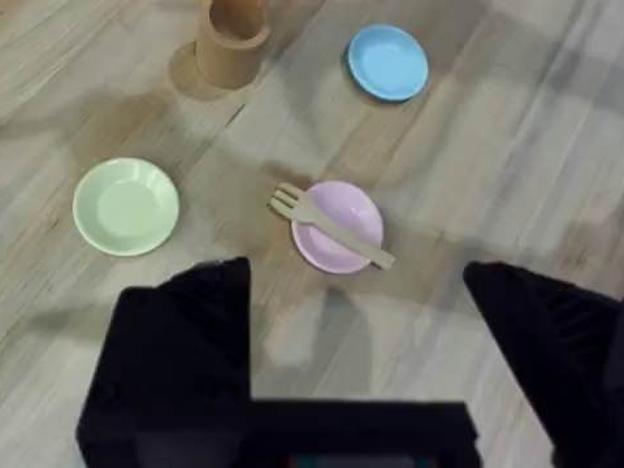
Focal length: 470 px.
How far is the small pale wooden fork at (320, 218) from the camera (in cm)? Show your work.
True span ≈ 11.0 cm
Edges: (273, 193), (393, 256)
Apparent span = √((393 - 273)² + (256 - 193)²) = 136 px
Depth = focal length × true span / apparent span = 470 × 11.0 / 136 = 38.0 cm
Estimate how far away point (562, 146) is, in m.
0.472
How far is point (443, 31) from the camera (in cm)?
47.8
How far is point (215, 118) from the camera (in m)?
0.408
